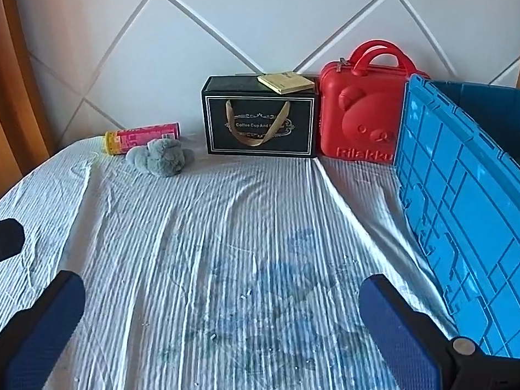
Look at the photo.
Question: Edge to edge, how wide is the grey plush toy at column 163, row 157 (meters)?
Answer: 0.095 m

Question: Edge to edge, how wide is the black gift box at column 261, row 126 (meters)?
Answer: 0.275 m

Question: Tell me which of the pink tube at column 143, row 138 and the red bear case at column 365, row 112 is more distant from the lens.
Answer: the pink tube

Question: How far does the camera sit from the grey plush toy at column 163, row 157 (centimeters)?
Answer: 80.6 cm

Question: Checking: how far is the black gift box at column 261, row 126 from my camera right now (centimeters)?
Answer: 81.9 cm

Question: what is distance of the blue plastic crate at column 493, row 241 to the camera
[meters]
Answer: 0.298 m

